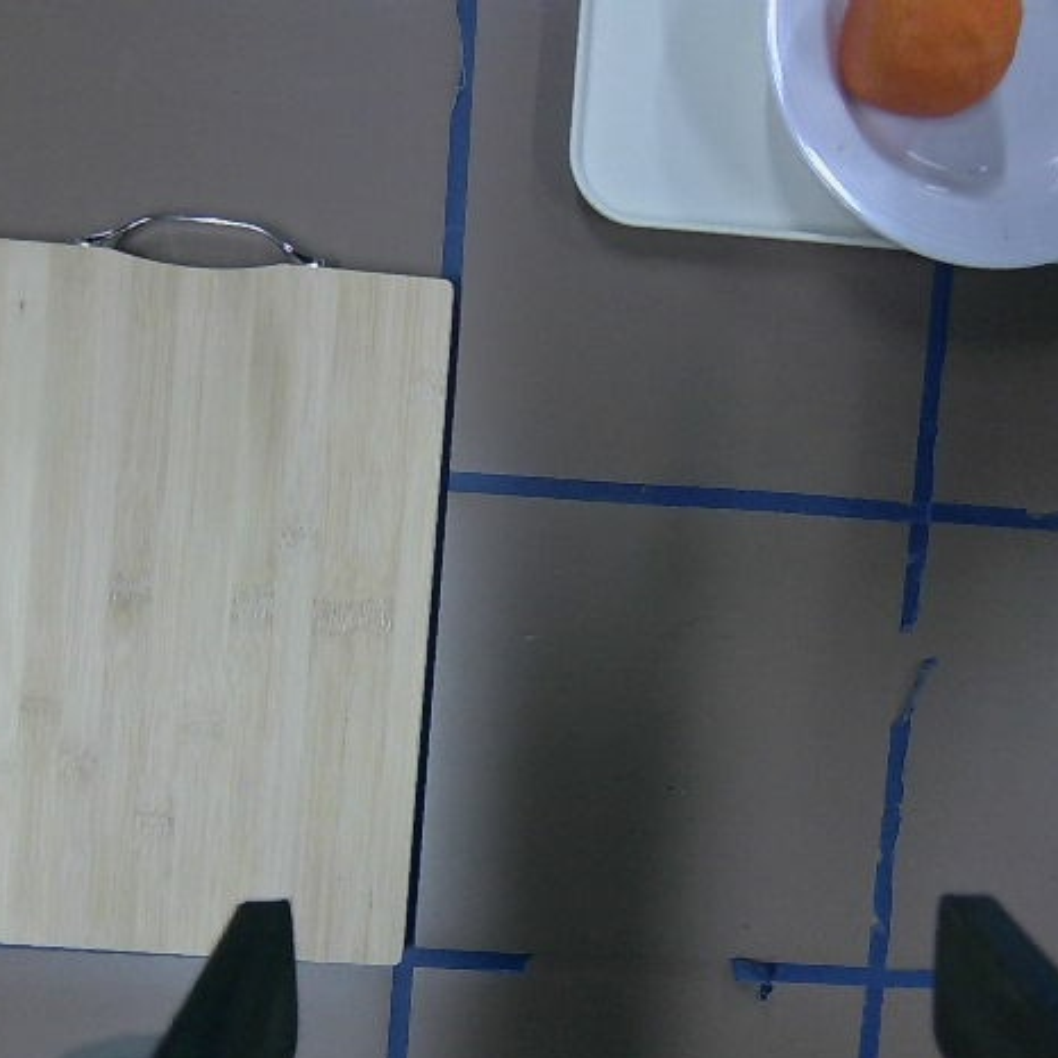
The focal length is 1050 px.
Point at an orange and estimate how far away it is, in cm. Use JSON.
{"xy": [922, 57], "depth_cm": 45.1}
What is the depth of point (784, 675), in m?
0.523
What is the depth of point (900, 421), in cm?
52.1
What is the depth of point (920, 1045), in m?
0.540
